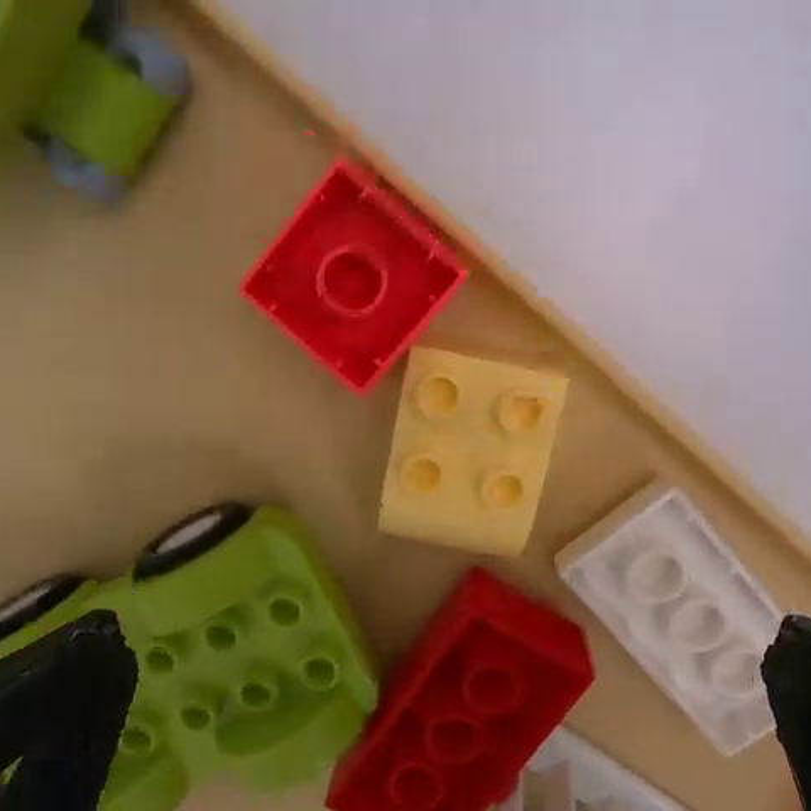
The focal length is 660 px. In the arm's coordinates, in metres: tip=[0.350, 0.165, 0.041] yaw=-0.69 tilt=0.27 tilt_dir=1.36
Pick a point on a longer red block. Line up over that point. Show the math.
Longer red block: pixel (472, 698)
Where the gripper would land: (472, 532)
Gap right in the image ≈ 0.000 m
Gap up in the image ≈ -0.039 m
Image right, in the arm's axes = (cos(yaw), sin(yaw)) = (cos(-0.69), sin(-0.69)) = (0.771, -0.637)
Image up, in the arm's axes = (-sin(yaw), cos(yaw)) = (0.637, 0.771)
Move = gap right × image right + gap up × image up = 0.000 × (0.771, -0.637) + (-0.039) × (0.637, 0.771) = (-0.025, -0.030) m
Goal = tip + move = (0.350, 0.165) + (-0.025, -0.030) = (0.325, 0.135) m
Distance to move = √((-0.025)² + (-0.030)²) = 0.039 m
Lined up before moving (within 0.02 m)? 0.039 ≥ 0.02, so no
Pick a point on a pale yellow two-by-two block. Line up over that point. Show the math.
Pale yellow two-by-two block: pixel (472, 450)
Where the gripper would land: (472, 532)
Gap right in the image ≈ 0.000 m
Gap up in the image ≈ 0.018 m
Image right, in the arm's axes = (cos(yaw), sin(yaw)) = (cos(-0.69), sin(-0.69)) = (0.771, -0.637)
Image up, in the arm's axes = (-sin(yaw), cos(yaw)) = (0.637, 0.771)
Move = gap right × image right + gap up × image up = 0.000 × (0.771, -0.637) + 0.018 × (0.637, 0.771) = (0.011, 0.014) m
Goal = tip + move = (0.350, 0.165) + (0.011, 0.014) = (0.361, 0.179) m
Distance to move = √(0.011² + 0.014²) = 0.018 m
Lined up before moving (within 0.02 m)? 0.018 < 0.02, so yes
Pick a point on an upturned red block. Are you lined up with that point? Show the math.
Upturned red block: pixel (355, 277)
Where the gripper would land: (472, 532)
Gap right in the image ≈ -0.022 m
Gap up in the image ≈ 0.052 m
Image right, in the arm's axes = (cos(yaw), sin(yaw)) = (cos(-0.69), sin(-0.69)) = (0.771, -0.637)
Image up, in the arm's axes = (-sin(yaw), cos(yaw)) = (0.637, 0.771)
Move = gap right × image right + gap up × image up = -0.022 × (0.771, -0.637) + 0.052 × (0.637, 0.771) = (0.016, 0.054) m
Goal = tip + move = (0.350, 0.165) + (0.016, 0.054) = (0.366, 0.219) m
Distance to move = √(0.016² + 0.054²) = 0.056 m
Lined up (within 0.02 m)? 0.056 ≥ 0.02, so no
